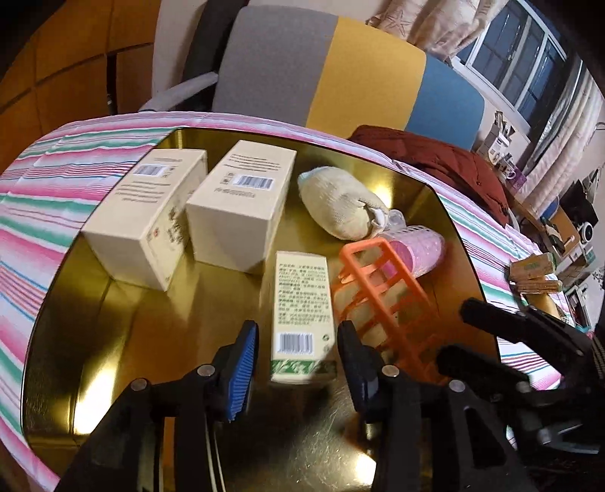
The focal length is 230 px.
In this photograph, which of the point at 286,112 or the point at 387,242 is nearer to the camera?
the point at 387,242

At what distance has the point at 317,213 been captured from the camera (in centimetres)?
17.3

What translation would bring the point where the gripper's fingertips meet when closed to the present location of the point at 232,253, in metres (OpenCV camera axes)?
(-0.040, -0.041, 0.009)

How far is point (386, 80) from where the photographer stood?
2.014ft

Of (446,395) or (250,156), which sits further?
(250,156)

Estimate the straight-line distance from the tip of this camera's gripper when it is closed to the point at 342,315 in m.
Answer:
0.04

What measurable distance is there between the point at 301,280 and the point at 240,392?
63 millimetres

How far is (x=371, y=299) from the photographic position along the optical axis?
0.424 feet

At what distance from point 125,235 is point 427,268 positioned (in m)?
0.21

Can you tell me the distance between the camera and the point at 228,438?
3.65 inches

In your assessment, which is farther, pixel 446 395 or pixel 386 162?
pixel 386 162

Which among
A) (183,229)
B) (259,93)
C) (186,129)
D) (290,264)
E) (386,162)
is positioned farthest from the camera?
(259,93)

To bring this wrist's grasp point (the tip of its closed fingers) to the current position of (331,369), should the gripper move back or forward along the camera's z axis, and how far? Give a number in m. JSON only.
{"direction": "back", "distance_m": 0.037}

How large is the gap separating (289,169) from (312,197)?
30mm

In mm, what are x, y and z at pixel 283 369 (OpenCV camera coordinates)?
(-6, 44, 91)

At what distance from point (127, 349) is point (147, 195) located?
9.3 centimetres

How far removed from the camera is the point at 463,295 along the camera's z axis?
5.84 inches

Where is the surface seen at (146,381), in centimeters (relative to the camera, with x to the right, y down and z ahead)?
(-5.5, 4.3, 6.3)

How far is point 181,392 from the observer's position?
6.6 centimetres

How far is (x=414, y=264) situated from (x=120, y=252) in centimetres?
19.4

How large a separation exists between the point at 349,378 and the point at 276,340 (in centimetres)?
3.5

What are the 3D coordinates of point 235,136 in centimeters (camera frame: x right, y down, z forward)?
(-5.6, -11.5, 18.3)

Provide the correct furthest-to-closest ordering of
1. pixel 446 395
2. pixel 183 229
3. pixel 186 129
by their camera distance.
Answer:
pixel 186 129 → pixel 183 229 → pixel 446 395

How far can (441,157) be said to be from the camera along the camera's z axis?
1.337 feet

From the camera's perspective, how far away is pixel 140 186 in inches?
4.61

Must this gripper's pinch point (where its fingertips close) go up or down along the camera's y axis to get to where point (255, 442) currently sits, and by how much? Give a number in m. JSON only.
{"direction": "down", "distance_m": 0.059}

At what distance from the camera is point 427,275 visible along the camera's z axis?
19.1 centimetres
